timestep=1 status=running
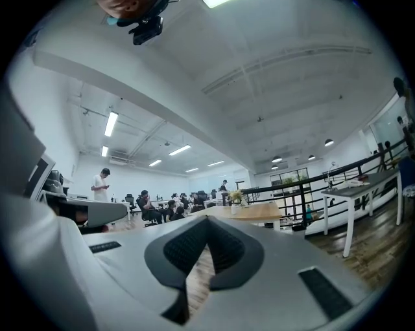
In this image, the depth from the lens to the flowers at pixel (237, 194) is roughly 4.1 feet.
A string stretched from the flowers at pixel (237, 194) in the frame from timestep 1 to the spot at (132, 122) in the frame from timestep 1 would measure 12.3 feet.
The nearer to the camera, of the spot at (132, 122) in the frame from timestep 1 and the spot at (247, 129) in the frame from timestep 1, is the spot at (132, 122) in the frame from timestep 1.
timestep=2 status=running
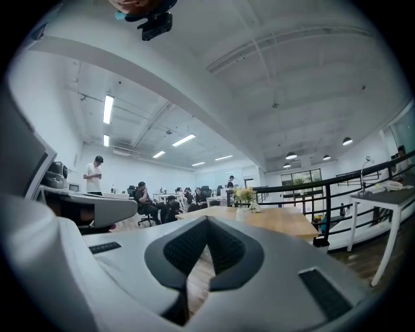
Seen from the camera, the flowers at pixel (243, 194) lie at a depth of 2.7 feet.
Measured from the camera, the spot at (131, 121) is 9.9 feet away.
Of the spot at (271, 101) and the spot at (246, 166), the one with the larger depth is the spot at (246, 166).
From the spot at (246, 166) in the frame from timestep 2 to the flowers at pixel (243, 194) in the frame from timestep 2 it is 17.3 feet.
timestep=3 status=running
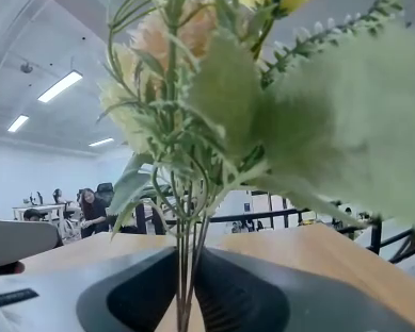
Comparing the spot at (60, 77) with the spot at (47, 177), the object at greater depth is the spot at (47, 177).
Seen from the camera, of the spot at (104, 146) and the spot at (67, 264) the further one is the spot at (104, 146).
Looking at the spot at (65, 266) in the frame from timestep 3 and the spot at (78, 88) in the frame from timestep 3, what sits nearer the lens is the spot at (65, 266) in the frame from timestep 3.
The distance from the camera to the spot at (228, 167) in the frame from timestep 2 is 20.3 feet.
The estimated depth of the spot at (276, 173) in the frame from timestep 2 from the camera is 17.6 feet.
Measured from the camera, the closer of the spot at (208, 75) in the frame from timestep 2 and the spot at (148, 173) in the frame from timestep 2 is the spot at (208, 75) in the frame from timestep 2.
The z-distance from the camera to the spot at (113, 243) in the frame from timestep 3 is 2.3 feet.
